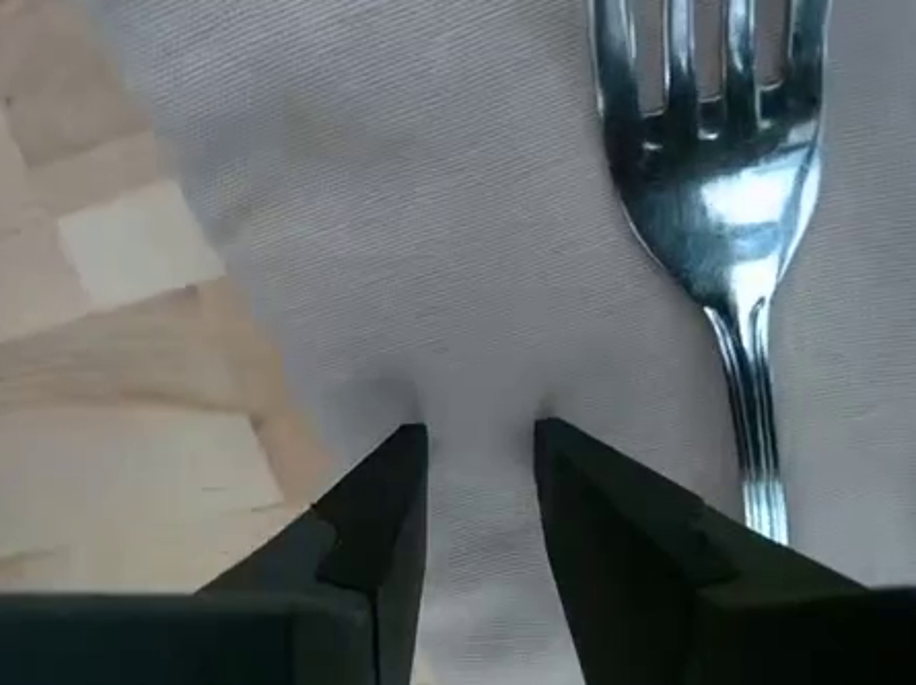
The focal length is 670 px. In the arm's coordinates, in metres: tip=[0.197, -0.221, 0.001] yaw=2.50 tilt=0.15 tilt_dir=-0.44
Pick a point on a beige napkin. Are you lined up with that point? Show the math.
Beige napkin: pixel (373, 204)
Spot straight below the gripper: (485, 429)
Error right in the image ≈ -0.019 m
Error up in the image ≈ 0.038 m
Image right, in the arm's axes = (cos(yaw), sin(yaw)) = (cos(2.50), sin(2.50)) = (-0.801, 0.598)
Image up, in the arm's axes = (-sin(yaw), cos(yaw)) = (-0.598, -0.801)
Move = error right * image right + error up * image up = -0.019 * (-0.801, 0.598) + 0.038 * (-0.598, -0.801) = (-0.008, -0.042) m
New position = tip + move = (0.197, -0.221) + (-0.008, -0.042) = (0.189, -0.263) m
Distance to move = sqrt((-0.008)^2 + (-0.042)^2) = 0.043 m
Lined up (within 0.02 m)? 0.043 >= 0.02, so no
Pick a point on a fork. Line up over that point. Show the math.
Fork: pixel (715, 186)
Spot straight below the gripper: (485, 429)
Error right in the image ≈ 0.031 m
Error up in the image ≈ 0.043 m
Image right, in the arm's axes = (cos(yaw), sin(yaw)) = (cos(2.50), sin(2.50)) = (-0.801, 0.598)
Image up, in the arm's axes = (-sin(yaw), cos(yaw)) = (-0.598, -0.801)
Move = error right * image right + error up * image up = 0.031 * (-0.801, 0.598) + 0.043 * (-0.598, -0.801) = (-0.051, -0.016) m
New position = tip + move = (0.197, -0.221) + (-0.051, -0.016) = (0.146, -0.237) m
Distance to move = sqrt((-0.051)^2 + (-0.016)^2) = 0.053 m
Lined up already (within 0.02 m)? 0.053 >= 0.02, so no
